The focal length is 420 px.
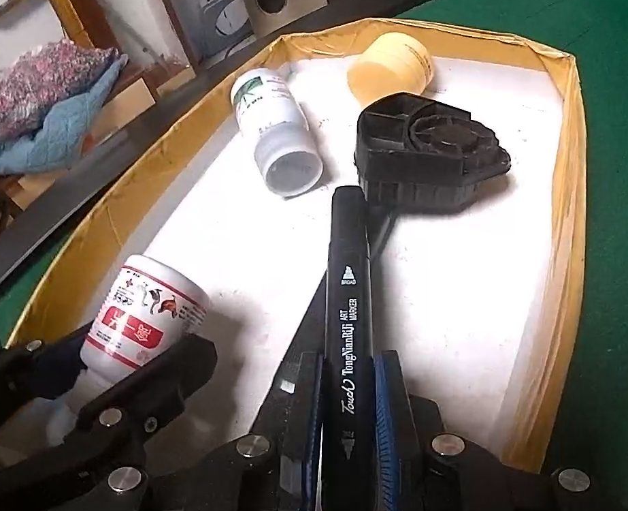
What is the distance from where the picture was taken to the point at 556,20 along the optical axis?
26.5cm

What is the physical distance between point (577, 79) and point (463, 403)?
6.06 inches

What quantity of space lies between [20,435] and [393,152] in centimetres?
20.6

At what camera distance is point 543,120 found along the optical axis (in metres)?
0.187

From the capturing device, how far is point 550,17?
0.880 ft

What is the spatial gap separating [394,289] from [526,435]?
0.282 ft

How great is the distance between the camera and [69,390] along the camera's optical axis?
133mm

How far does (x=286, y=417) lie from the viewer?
94mm

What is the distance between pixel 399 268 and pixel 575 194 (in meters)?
0.075

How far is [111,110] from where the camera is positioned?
1.267m

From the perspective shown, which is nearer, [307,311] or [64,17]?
[307,311]

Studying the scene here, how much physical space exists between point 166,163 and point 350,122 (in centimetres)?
10.0

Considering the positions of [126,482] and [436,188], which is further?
[436,188]

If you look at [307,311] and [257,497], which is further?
[307,311]

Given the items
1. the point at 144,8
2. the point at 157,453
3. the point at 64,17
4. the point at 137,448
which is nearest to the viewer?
the point at 137,448

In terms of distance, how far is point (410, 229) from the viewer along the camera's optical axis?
0.574ft

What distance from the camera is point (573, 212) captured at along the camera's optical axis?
0.372 feet

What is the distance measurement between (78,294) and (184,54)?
5.856ft

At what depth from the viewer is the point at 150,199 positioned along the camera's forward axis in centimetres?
19.9

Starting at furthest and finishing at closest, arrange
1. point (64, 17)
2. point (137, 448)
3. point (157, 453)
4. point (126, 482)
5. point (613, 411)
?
point (64, 17) → point (157, 453) → point (613, 411) → point (137, 448) → point (126, 482)

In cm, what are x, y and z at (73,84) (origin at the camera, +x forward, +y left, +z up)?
(118.3, 83.7, 58.3)

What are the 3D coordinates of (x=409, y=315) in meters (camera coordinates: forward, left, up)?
(0.154, -0.036, -0.022)

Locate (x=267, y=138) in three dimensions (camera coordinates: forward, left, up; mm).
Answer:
(187, 22, 54)
